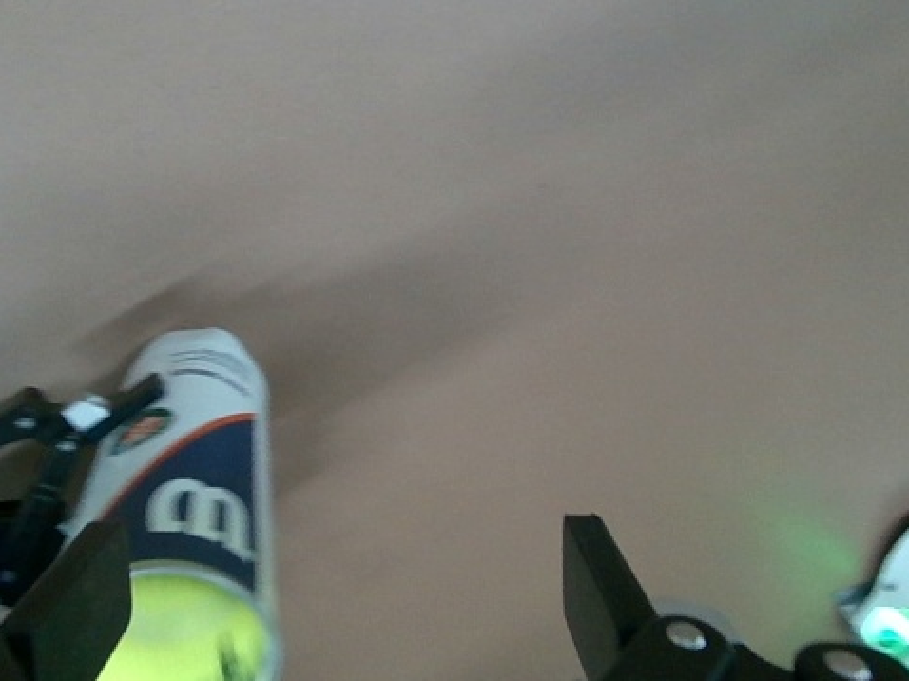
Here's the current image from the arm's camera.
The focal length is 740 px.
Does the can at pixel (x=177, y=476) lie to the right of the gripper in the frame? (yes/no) No.
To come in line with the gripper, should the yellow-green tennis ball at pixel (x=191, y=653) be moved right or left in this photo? right
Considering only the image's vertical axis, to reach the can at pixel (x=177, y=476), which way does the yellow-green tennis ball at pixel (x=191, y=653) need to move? up
